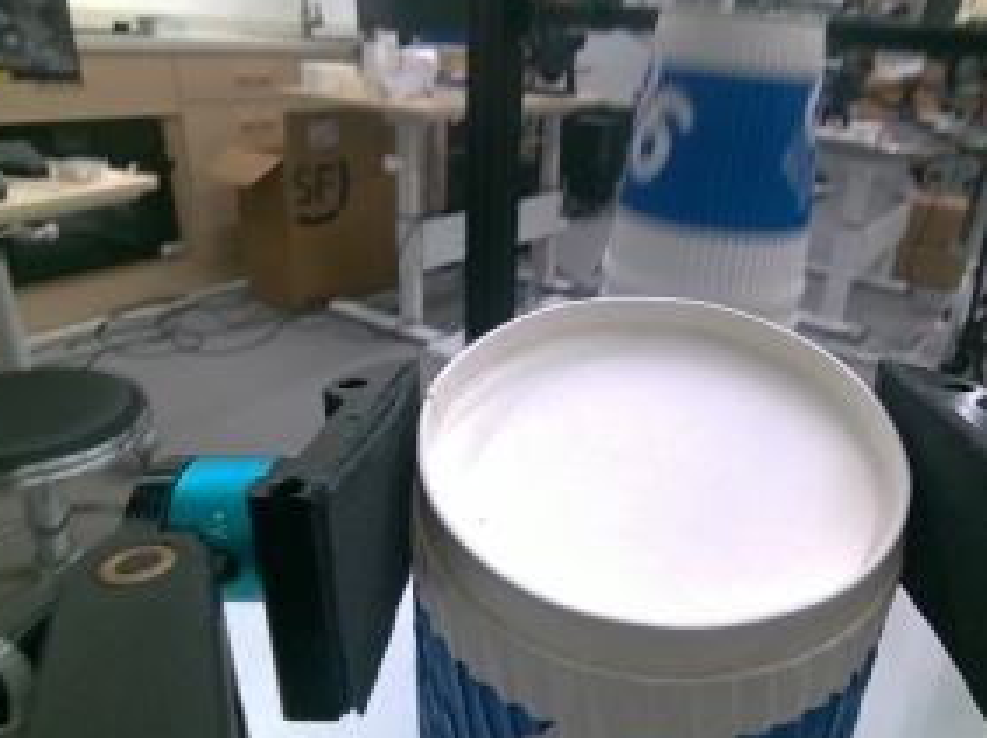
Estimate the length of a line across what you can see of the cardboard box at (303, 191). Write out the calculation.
Physical span ≈ 62.6 cm
Edges: (297, 112), (312, 304)
Span in pixels = √((312 - 297)² + (304 - 112)²) = 193 px
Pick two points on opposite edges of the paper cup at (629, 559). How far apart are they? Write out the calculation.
Physical span ≈ 5.2 cm
Edges: (414, 562), (897, 557)
Span in pixels = √((897 - 414)² + (562 - 557)²) = 483 px
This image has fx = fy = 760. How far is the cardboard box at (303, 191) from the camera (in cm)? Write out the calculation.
Depth = focal length · physical span / span in pixels = 760 · 62.6 / 193 = 246.5 cm
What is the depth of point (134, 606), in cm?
6.1
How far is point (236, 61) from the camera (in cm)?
261.4
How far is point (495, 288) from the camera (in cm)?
156.4
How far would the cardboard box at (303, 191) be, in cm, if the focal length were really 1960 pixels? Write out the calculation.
Depth = focal length · physical span / span in pixels = 1960 · 62.6 / 193 = 635.7 cm
